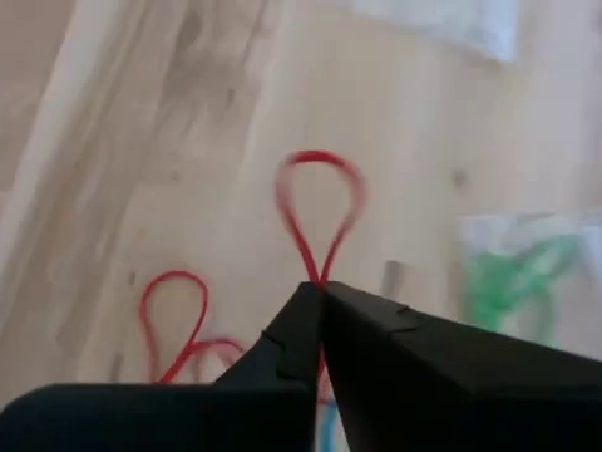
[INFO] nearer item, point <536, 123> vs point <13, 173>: point <13, 173>
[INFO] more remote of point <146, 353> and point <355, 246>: point <355, 246>
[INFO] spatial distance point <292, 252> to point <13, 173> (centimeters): 12.5
